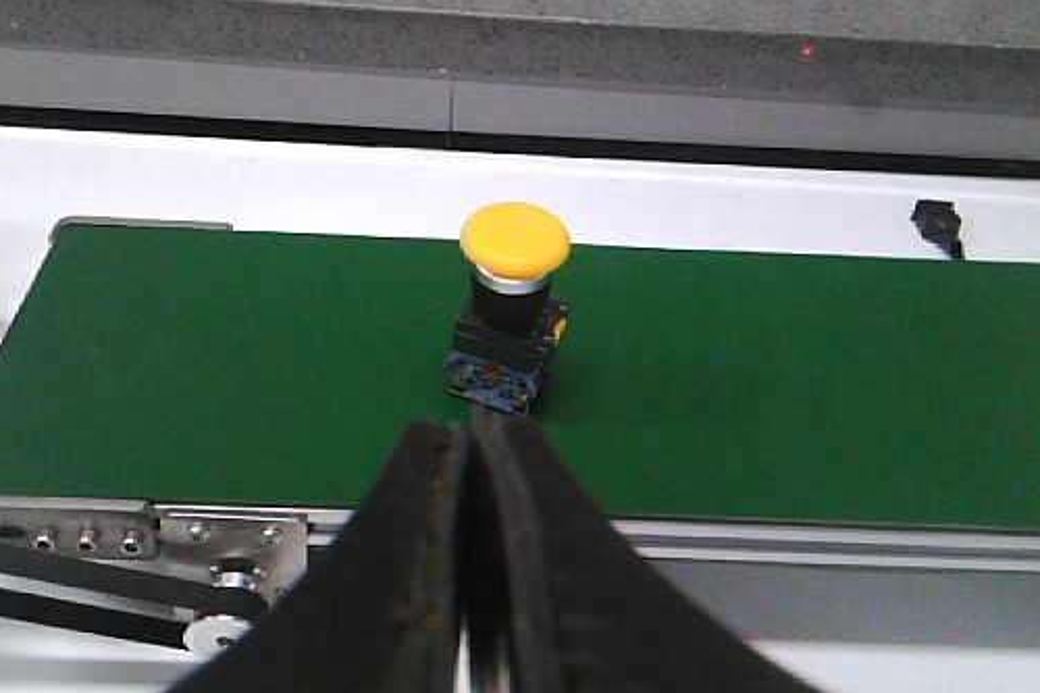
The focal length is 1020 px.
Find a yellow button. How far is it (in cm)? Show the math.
Location: (516, 240)
Edges: (462, 241), (568, 241)
Span in pixels = 568 - 462 = 106 px
Actual span: about 3.6 cm
Distance from the camera = focal length * actual span / span in pixels = 1020 * 3.6 / 106 = 34.6 cm
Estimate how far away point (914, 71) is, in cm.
60.8
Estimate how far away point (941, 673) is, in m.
0.390
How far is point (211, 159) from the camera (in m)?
0.626
